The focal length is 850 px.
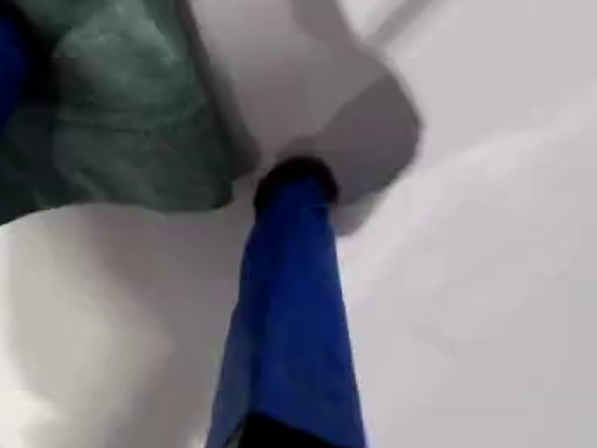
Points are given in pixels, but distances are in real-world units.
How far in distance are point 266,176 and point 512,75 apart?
0.052m

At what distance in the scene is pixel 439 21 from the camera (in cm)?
14.8

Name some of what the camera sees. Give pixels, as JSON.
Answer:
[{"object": "sleeve cloth", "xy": [111, 68]}]

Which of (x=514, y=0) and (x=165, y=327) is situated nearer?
(x=514, y=0)

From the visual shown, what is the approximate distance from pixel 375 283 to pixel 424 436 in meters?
0.053

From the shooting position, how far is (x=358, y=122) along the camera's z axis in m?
0.164

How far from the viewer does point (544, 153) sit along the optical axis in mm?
161

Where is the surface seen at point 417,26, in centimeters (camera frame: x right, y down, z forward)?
(2.1, -3.4, 15.0)

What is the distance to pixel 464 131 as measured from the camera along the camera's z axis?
0.528 feet

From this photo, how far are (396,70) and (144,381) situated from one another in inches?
4.61

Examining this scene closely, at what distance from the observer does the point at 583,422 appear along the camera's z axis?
0.204 meters

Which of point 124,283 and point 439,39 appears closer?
point 439,39

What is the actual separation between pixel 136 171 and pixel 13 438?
0.139 metres

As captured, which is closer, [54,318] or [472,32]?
[472,32]

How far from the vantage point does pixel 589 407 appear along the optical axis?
0.200 m

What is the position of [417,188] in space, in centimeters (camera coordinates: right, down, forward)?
(2.4, -0.7, 17.1)

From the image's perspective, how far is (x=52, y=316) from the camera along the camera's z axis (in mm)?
218

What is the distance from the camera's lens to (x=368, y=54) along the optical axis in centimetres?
15.5
